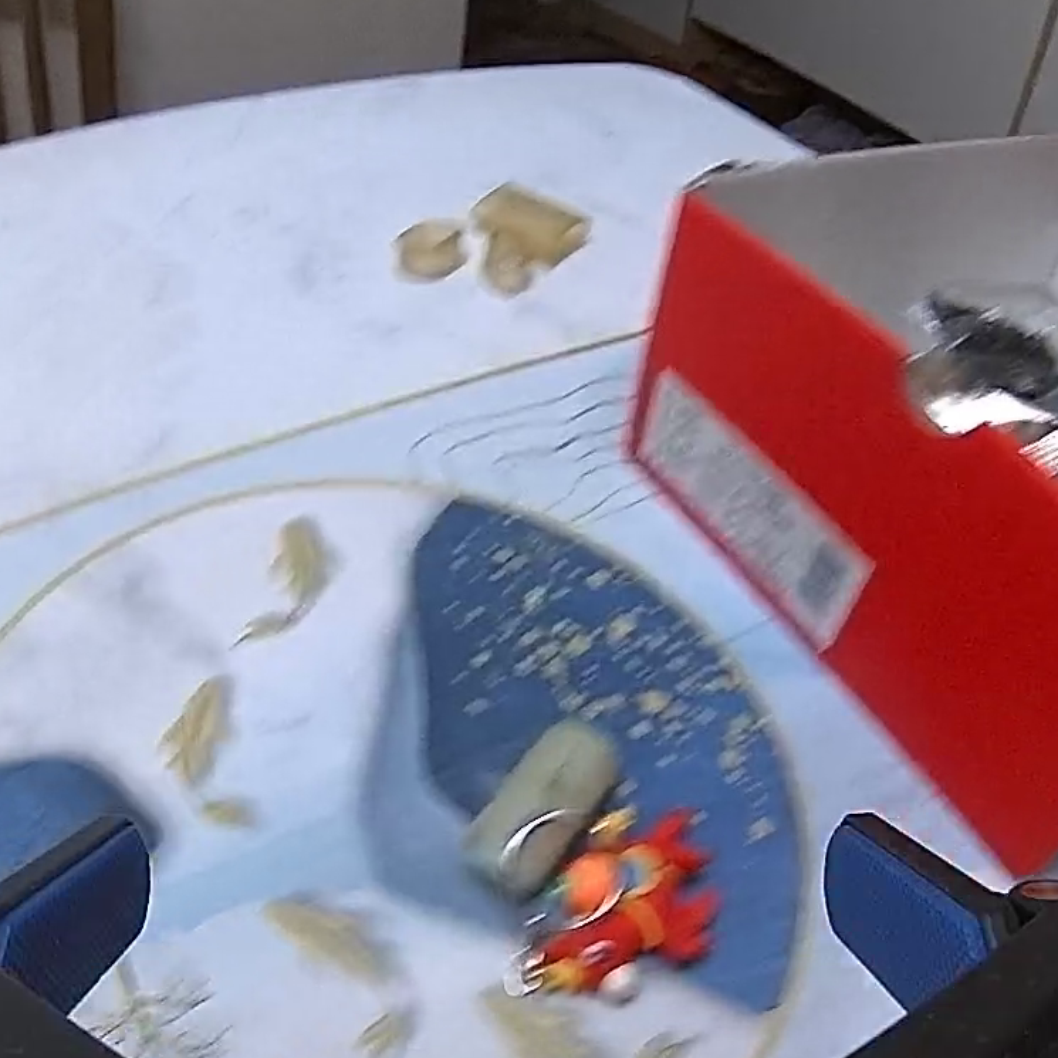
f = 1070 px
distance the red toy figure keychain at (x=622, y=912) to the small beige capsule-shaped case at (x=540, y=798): 36mm
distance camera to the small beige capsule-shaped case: 268mm
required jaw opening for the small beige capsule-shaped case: 24mm
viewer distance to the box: 278mm
